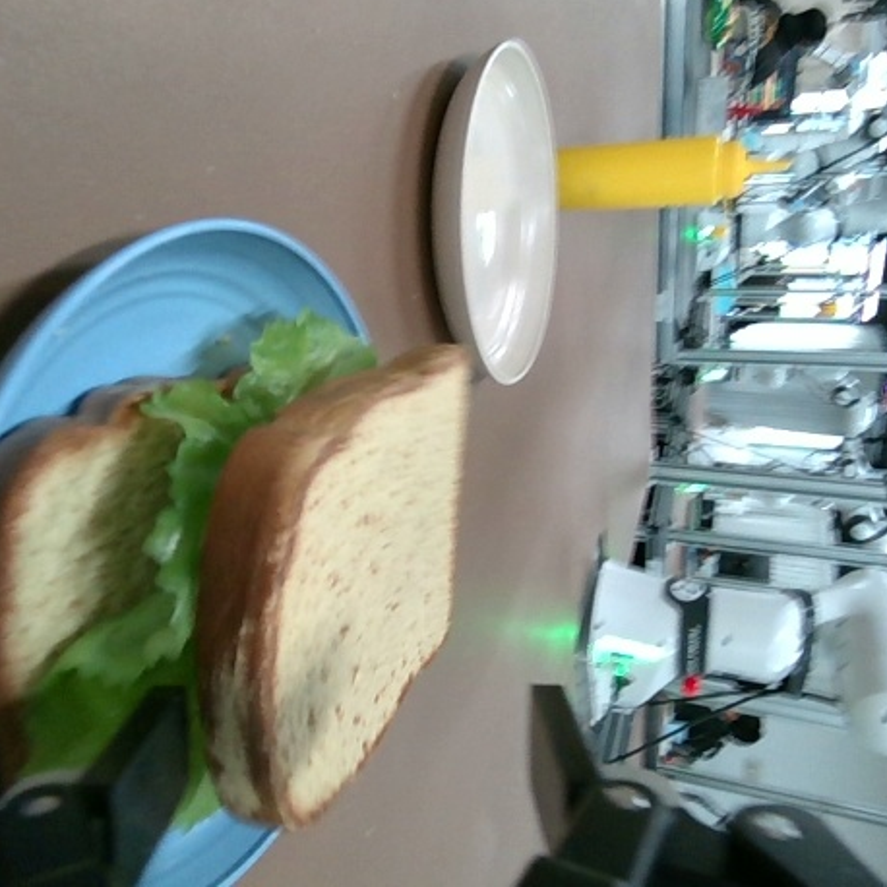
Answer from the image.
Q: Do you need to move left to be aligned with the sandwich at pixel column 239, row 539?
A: yes
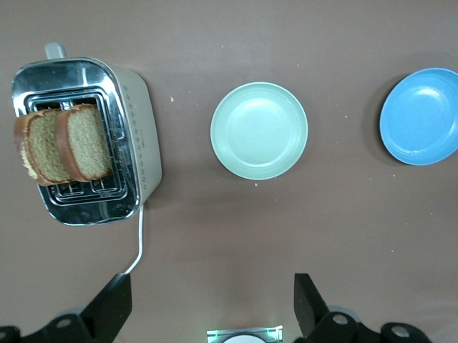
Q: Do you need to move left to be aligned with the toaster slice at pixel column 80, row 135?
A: yes
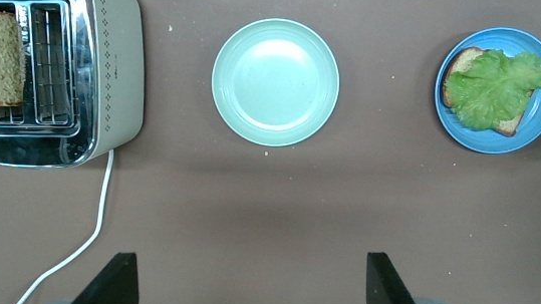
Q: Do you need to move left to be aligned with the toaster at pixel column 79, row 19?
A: yes
